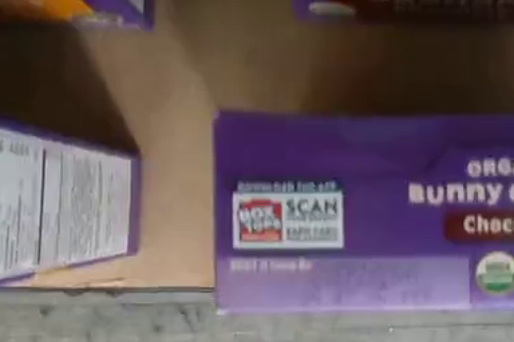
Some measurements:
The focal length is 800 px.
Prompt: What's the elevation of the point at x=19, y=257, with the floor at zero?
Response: 21.3 cm

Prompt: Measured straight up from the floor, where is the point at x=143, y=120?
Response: 7.2 cm

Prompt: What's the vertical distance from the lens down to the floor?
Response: 45.2 cm

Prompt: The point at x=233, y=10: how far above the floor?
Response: 7.3 cm

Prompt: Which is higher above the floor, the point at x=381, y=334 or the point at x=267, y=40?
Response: The point at x=267, y=40

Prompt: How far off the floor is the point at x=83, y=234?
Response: 15.4 cm

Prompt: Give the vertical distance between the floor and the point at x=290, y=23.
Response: 7.3 cm

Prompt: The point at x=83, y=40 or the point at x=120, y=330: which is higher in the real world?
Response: The point at x=83, y=40

